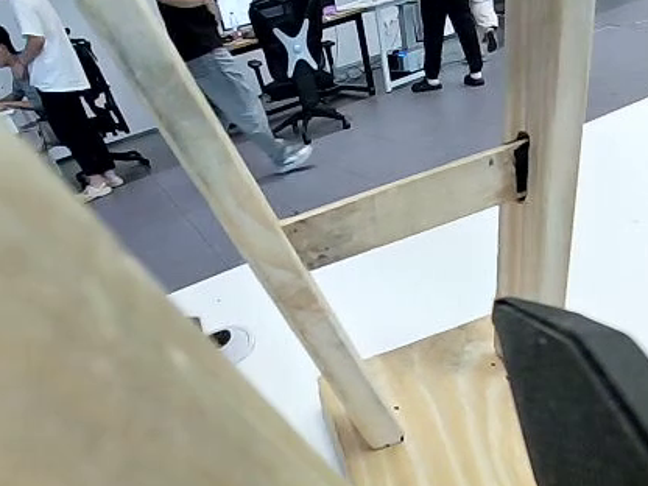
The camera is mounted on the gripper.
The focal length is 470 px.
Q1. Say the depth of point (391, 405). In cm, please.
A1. 26.3 centimeters

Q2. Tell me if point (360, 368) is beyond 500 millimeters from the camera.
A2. No

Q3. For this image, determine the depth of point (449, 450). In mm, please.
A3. 230 millimeters

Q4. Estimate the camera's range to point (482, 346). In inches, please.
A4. 11.5 inches

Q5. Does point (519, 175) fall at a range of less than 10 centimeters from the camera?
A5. No

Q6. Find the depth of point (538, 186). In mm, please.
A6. 203 millimeters

